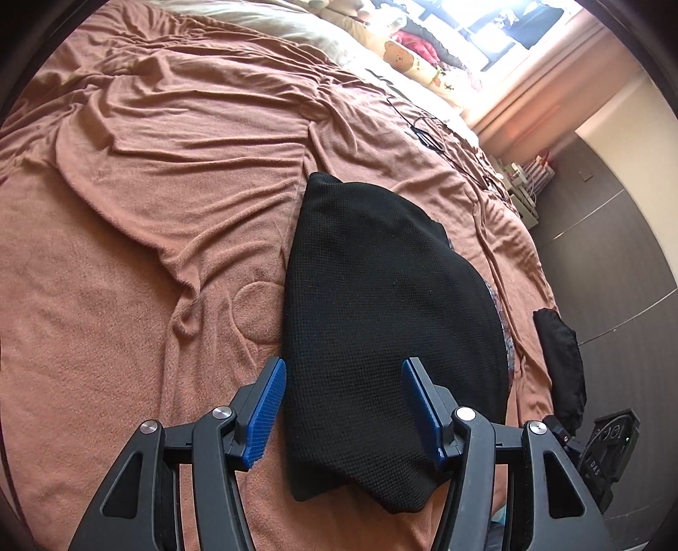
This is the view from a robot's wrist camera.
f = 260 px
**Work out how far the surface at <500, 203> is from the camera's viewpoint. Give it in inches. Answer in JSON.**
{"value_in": 23.6}

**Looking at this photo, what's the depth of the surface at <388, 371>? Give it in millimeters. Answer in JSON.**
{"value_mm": 183}

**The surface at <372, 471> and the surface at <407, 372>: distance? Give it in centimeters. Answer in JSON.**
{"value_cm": 8.4}

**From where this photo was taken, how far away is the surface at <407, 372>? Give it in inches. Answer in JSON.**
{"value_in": 4.2}

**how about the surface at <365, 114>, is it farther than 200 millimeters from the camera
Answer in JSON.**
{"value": true}

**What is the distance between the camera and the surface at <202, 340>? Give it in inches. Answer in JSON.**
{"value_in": 6.1}

